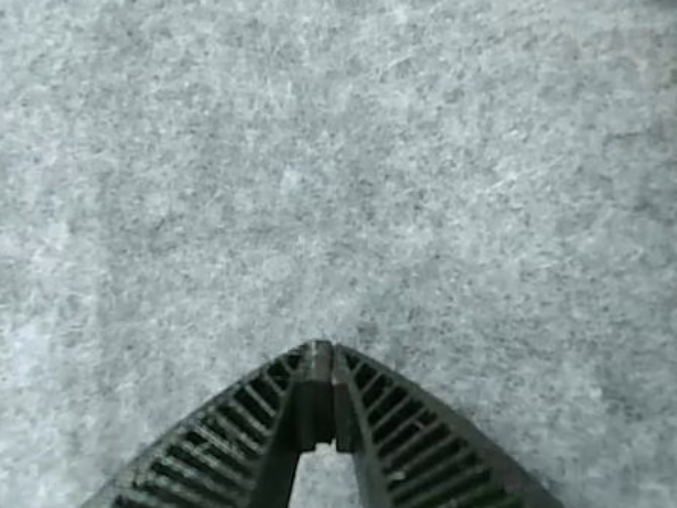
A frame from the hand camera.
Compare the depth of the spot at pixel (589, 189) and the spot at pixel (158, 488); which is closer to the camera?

The spot at pixel (158, 488) is closer.

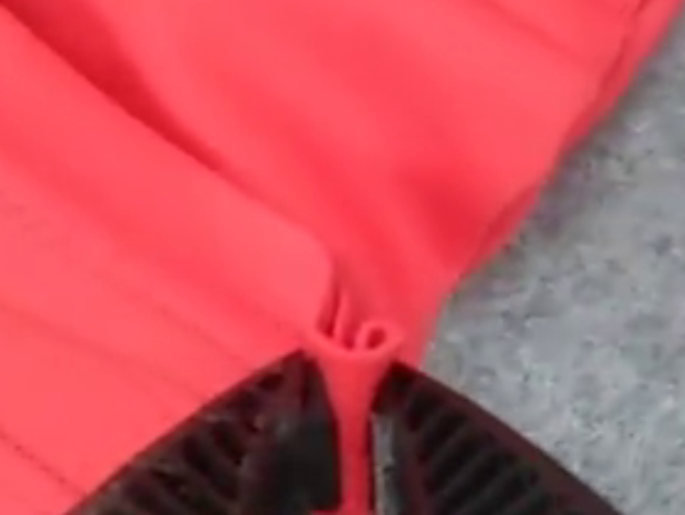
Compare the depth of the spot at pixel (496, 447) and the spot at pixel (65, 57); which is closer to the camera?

The spot at pixel (496, 447) is closer.

